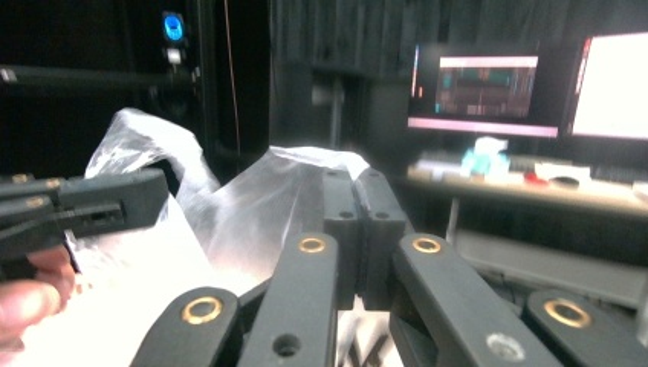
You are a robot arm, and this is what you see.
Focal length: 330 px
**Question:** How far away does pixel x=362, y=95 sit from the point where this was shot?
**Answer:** 1976 millimetres.

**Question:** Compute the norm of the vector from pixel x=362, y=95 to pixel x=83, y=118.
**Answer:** 1386 millimetres.

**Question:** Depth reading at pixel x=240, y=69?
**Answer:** 1474 millimetres.

